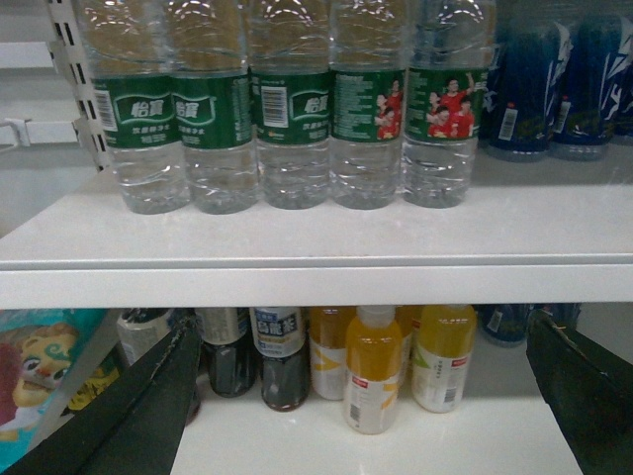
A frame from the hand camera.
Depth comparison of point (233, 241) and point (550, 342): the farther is point (233, 241).
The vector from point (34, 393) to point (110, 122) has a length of 33.2 centimeters.
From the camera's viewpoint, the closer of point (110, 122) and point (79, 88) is point (110, 122).
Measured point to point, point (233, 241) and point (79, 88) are 43.4 centimeters apart.
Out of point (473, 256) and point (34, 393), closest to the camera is point (473, 256).
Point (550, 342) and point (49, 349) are 57.2 centimeters apart.
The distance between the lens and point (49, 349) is 49.3 centimeters.
